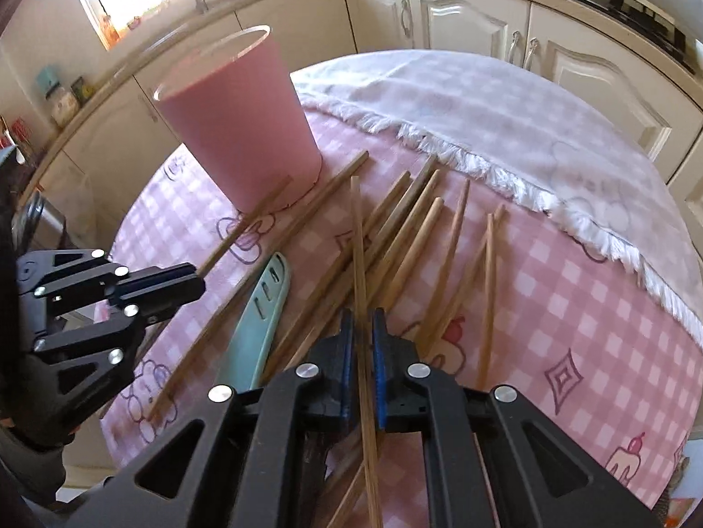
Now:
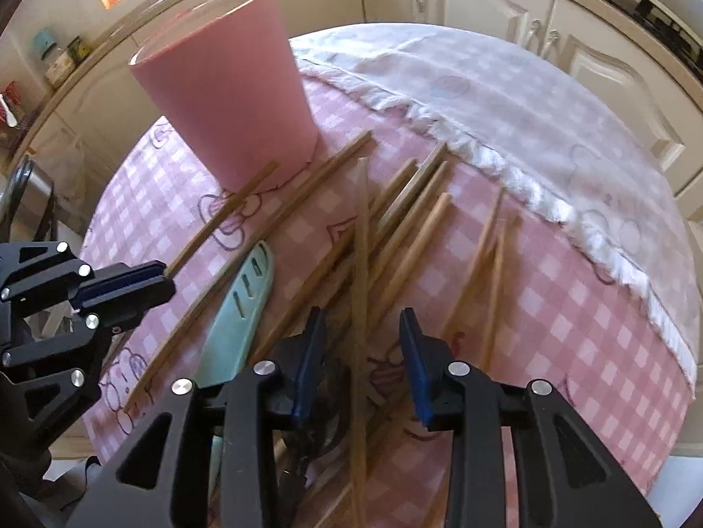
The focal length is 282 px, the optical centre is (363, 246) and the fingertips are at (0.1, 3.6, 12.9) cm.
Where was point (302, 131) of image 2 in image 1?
[307, 156]
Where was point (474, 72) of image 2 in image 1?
[457, 89]
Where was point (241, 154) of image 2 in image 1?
[254, 178]
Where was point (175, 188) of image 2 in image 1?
[193, 214]
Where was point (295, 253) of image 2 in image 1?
[308, 260]
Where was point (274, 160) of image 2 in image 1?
[284, 182]
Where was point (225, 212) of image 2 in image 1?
[240, 228]
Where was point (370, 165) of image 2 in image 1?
[369, 180]
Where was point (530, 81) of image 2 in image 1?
[510, 90]
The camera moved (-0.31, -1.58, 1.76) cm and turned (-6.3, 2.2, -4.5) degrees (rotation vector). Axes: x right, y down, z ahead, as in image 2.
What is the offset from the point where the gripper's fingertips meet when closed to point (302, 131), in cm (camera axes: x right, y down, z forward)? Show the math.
Same point in image 1: (307, 156)
Lens distortion: too large to triangulate
Estimated depth ≈ 15.4 cm
Right of the camera ≈ -3.6 cm
Down from the camera ≈ -6.8 cm
Offset = (right, down, depth) - fingertips = (-3.6, -6.8, 15.4) - (0.1, 3.6, 12.9) = (-3.7, -10.4, 2.5) cm
Between the fingers? no
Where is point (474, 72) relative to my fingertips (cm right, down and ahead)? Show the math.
Same point in image 1: (457, 89)
Lens distortion: too large to triangulate
Estimated depth ≈ 19.5 cm
Right of the camera ≈ 9.6 cm
Down from the camera ≈ -15.0 cm
Offset = (right, down, depth) - fingertips = (9.6, -15.0, 19.5) - (0.1, 3.6, 12.9) = (9.5, -18.6, 6.6) cm
Between the fingers? no
